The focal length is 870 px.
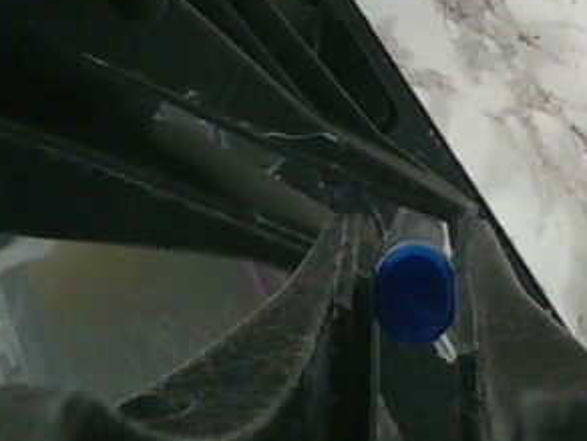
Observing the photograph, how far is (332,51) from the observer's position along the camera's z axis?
0.55 metres

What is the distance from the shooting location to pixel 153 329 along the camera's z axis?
2.228 ft

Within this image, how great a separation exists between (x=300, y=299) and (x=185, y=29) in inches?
2.50

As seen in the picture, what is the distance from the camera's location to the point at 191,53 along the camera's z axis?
0.15m

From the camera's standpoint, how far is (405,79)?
50.7 centimetres

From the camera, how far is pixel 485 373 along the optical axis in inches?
3.16

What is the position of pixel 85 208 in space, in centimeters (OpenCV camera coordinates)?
(-3.4, -0.3, 15.7)

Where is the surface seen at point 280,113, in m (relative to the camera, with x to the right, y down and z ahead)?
(-0.002, -0.019, 0.159)

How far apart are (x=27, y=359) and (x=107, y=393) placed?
0.459ft

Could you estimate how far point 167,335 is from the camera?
0.66m

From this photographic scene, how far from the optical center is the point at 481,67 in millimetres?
463

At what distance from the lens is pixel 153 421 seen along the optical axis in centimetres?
6.8

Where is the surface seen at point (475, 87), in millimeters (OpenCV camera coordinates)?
(100, -72, 467)

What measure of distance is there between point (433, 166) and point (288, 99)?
34.1 centimetres

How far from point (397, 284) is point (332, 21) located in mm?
447

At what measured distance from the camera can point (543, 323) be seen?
9.3 centimetres

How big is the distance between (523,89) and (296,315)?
0.37m
